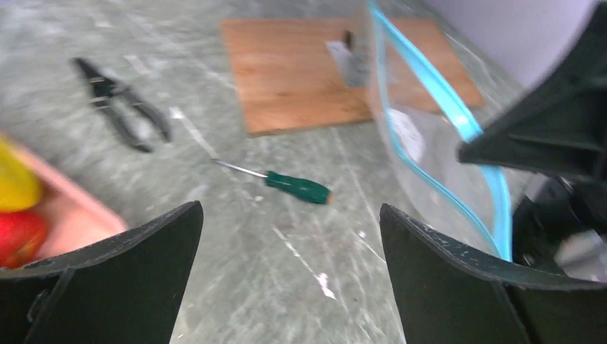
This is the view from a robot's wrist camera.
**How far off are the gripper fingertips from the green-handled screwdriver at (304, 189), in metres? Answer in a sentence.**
Distance from the claw tips to the green-handled screwdriver at (304, 189) is estimated at 0.241 metres.

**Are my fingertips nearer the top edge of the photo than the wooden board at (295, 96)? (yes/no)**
No.

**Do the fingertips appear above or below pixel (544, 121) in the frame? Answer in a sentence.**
In the frame, the fingertips are below pixel (544, 121).

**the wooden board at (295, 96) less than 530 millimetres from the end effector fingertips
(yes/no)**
Yes

